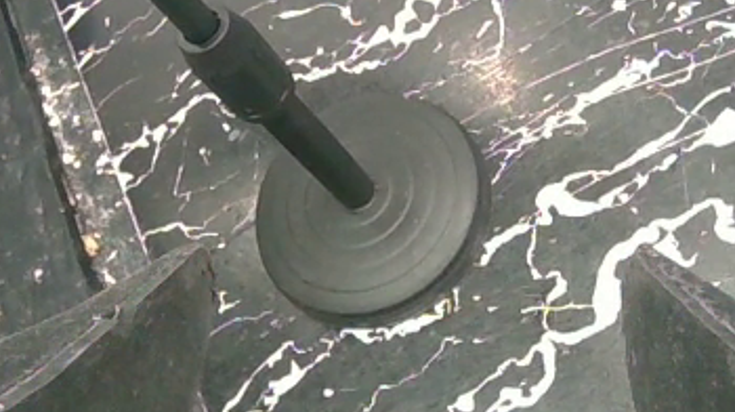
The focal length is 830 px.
Compared with the fingertips, the round-base stand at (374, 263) sits off to the side by 0.019 meters left.
The along-axis distance from the fingertips to the round-base stand works out to 0.114 meters.
